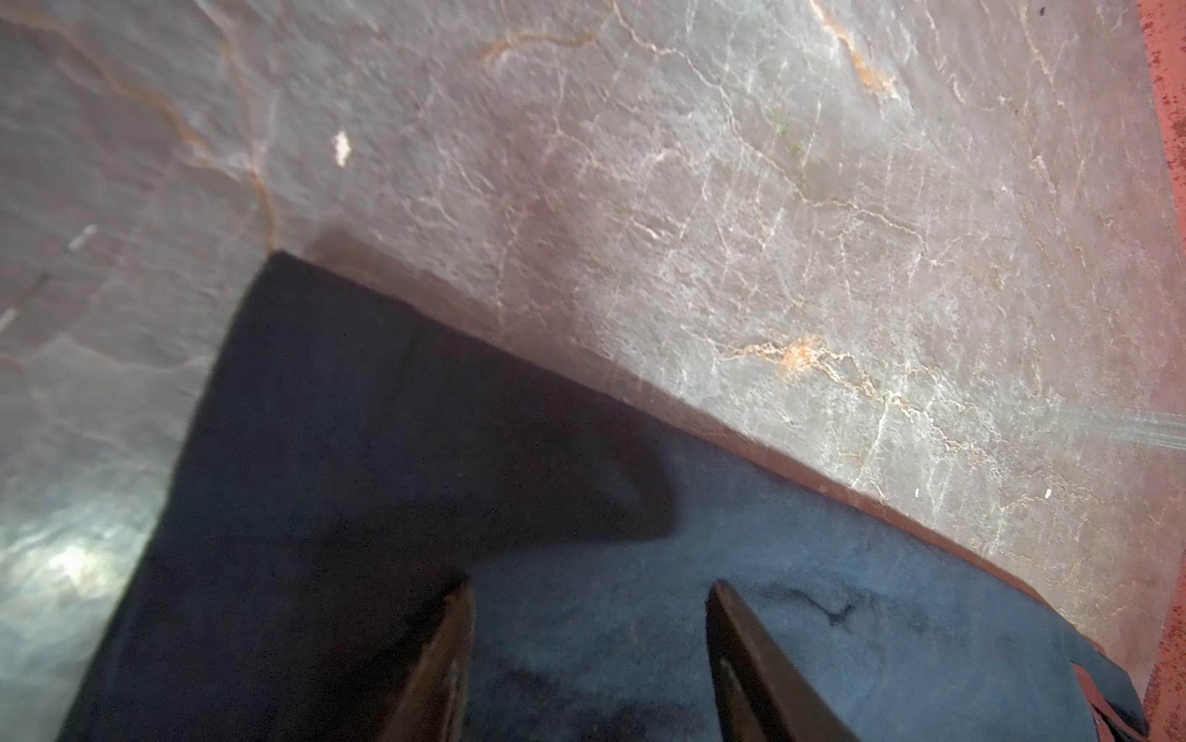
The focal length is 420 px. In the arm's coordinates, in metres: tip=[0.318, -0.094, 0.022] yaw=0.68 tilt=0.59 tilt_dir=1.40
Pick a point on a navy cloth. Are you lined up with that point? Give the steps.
Navy cloth: pixel (385, 449)
Spot straight below the gripper: (559, 574)
Gap right in the image ≈ -0.039 m
Gap up in the image ≈ 0.036 m
Image right, in the arm's axes = (cos(yaw), sin(yaw)) = (cos(0.68), sin(0.68)) = (0.778, 0.629)
Image up, in the arm's axes = (-sin(yaw), cos(yaw)) = (-0.629, 0.778)
Move = gap right × image right + gap up × image up = -0.039 × (0.778, 0.629) + 0.036 × (-0.629, 0.778) = (-0.053, 0.003) m
Target = tip + move = (0.318, -0.094) + (-0.053, 0.003) = (0.265, -0.091) m
Distance to move = √((-0.053)² + 0.003²) = 0.053 m
Lined up (within 0.02 m)? 0.053 ≥ 0.02, so no
